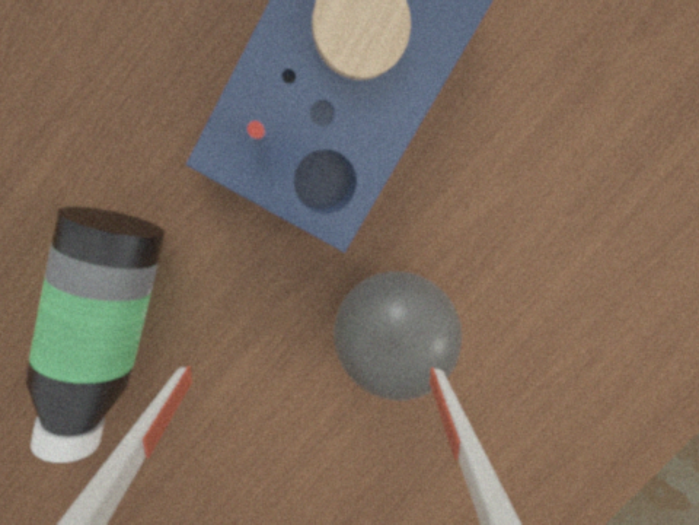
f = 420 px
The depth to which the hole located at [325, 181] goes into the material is 1.9 centimeters.
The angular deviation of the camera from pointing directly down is 17°.
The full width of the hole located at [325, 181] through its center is 2.9 centimeters.
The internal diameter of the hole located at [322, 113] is 1.1 centimeters.
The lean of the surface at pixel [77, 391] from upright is 72°.
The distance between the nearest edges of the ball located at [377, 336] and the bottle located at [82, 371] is 9.1 centimeters.
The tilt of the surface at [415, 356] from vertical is 83°.
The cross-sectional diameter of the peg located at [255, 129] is 0.6 centimeters.
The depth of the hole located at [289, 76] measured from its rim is 1.2 centimeters.
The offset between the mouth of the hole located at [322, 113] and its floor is 0.4 centimeters.
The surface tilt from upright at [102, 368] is 52°.
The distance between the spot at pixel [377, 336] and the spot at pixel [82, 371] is 13.3 centimeters.
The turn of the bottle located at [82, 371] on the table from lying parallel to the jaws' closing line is 72°.
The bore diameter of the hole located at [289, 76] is 0.6 centimeters.
